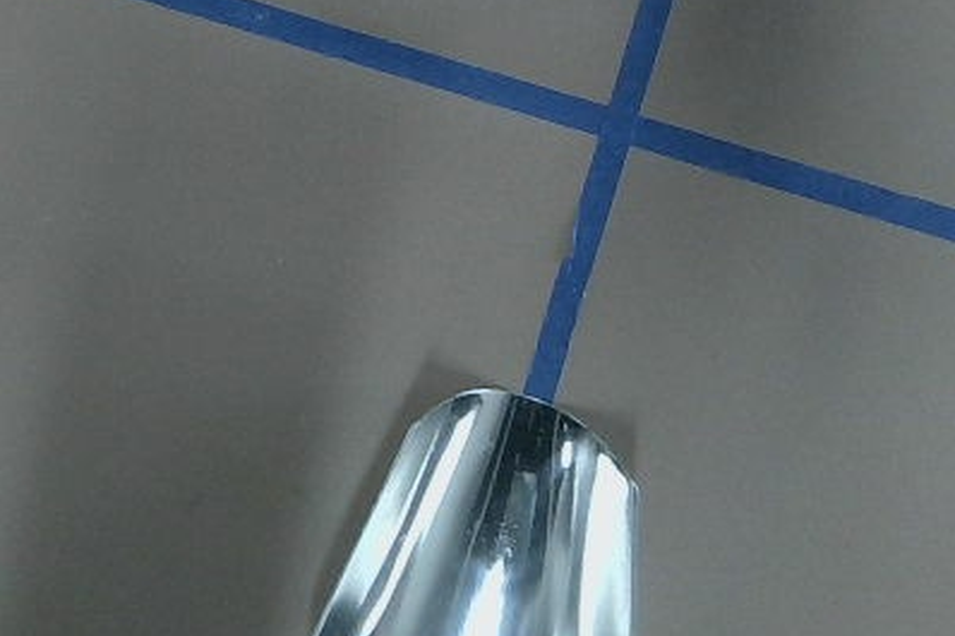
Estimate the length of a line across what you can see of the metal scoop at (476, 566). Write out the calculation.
Real size ≈ 8.3 cm
Edges: (348, 562), (631, 573)
Size in pixels = √((631 - 348)² + (573 - 562)²) = 283 px
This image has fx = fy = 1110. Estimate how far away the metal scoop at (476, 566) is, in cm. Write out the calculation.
Distance = focal length · real size / size in pixels = 1110 · 8.3 / 283 = 32.6 cm
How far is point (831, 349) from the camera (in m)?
0.34
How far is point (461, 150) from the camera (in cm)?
34.8
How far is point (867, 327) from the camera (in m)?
0.34
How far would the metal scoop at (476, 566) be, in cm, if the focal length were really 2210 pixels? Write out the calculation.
Distance = focal length · real size / size in pixels = 2210 · 8.3 / 283 = 64.8 cm
